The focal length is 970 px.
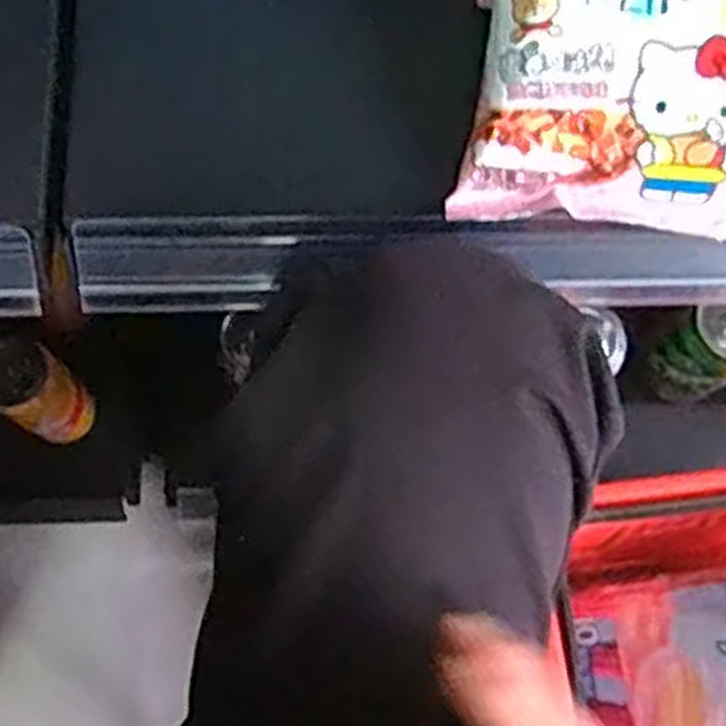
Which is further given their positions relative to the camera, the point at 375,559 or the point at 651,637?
the point at 651,637

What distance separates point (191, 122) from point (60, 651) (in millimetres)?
467

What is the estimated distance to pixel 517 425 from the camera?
14.40 inches

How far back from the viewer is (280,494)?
0.385 m

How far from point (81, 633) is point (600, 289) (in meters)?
0.523

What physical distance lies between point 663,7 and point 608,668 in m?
0.415

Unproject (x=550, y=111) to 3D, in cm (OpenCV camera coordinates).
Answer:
(8.2, -11.0, 43.1)

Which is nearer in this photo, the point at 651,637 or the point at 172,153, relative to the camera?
the point at 172,153

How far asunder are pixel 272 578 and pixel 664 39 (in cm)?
28.1

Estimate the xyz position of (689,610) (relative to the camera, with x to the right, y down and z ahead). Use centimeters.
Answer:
(19.9, 15.1, 61.1)

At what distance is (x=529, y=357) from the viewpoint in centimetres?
36.8

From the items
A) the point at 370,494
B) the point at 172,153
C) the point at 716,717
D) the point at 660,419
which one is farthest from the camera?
the point at 660,419

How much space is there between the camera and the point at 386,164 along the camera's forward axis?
1.728 feet

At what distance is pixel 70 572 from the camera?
0.796m

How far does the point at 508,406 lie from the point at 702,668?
0.324 m

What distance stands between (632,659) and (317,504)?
0.345 meters

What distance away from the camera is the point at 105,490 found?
75.3 cm

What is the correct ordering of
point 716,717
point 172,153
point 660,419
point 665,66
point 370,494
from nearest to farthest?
point 370,494 → point 665,66 → point 172,153 → point 716,717 → point 660,419

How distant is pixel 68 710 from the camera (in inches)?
30.17

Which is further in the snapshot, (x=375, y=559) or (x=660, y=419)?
(x=660, y=419)

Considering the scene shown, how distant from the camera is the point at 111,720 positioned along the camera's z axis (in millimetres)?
775

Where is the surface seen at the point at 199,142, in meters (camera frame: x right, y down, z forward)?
(-0.091, -0.122, 0.529)

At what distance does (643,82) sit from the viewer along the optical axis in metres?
0.428
